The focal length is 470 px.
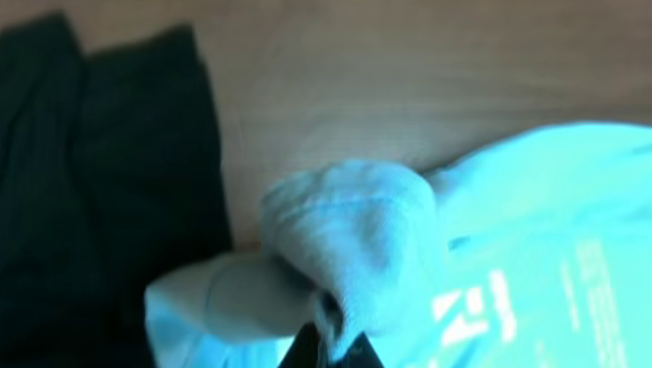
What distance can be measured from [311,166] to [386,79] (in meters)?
0.096

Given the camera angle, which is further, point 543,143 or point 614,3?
point 614,3

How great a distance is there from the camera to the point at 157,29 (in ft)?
1.196

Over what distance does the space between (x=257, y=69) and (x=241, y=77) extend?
1.5cm

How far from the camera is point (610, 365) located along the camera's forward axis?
1.259ft

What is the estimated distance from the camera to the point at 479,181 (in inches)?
14.65

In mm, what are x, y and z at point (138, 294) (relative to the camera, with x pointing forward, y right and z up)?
(320, -126, -74)

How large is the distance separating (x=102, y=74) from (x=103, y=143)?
5.3 cm

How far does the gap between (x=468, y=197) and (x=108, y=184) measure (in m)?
0.264

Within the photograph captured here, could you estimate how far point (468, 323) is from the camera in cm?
37.0

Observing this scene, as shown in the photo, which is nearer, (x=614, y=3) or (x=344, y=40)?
(x=344, y=40)

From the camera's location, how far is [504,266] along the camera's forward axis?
1.252ft

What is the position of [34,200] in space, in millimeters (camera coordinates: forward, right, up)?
(308, -190, -10)

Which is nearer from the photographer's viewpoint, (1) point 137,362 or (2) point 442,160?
(1) point 137,362

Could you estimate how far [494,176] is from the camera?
1.227 feet

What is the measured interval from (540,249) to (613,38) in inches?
8.09

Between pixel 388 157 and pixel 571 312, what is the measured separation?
0.651ft

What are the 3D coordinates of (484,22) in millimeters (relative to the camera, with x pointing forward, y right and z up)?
(403, 137, 139)

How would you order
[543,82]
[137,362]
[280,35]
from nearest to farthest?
1. [137,362]
2. [280,35]
3. [543,82]

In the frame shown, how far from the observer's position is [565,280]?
0.388 meters

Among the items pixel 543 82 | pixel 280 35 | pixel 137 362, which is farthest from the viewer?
pixel 543 82

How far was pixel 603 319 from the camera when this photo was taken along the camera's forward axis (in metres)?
0.388

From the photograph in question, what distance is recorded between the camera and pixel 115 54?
35.0 centimetres
